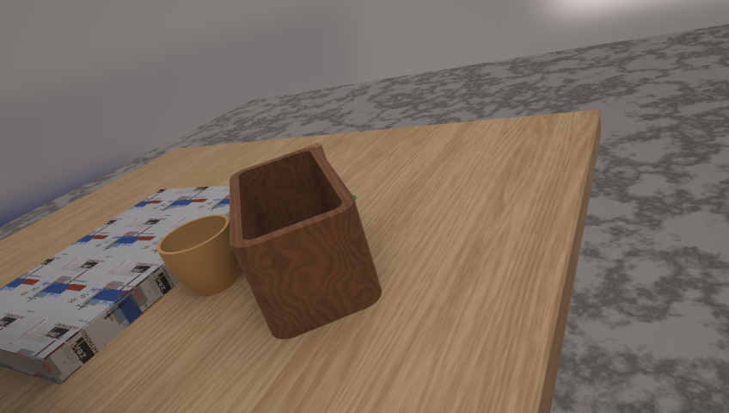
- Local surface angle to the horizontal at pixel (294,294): 90 deg
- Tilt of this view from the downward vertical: 65 deg
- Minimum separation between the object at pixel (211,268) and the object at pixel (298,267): 0.9 centimetres
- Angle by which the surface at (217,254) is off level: 85 deg
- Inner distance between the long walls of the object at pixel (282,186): 5.9 centimetres
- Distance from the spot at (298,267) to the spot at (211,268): 9.8 centimetres
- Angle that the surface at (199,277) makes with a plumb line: 12 deg
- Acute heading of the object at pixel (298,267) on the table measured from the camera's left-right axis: 74 deg
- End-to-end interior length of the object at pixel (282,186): 12.6 centimetres
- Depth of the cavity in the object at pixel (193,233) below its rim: 4.1 centimetres
